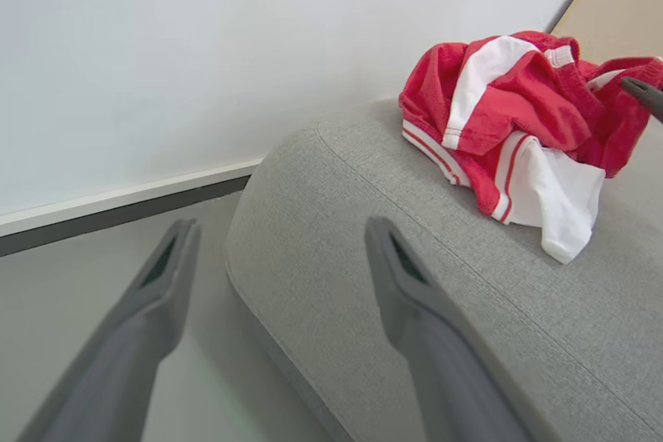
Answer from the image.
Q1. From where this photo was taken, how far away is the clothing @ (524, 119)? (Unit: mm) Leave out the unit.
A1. 356

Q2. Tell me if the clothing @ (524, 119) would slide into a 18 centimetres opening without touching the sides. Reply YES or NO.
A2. NO

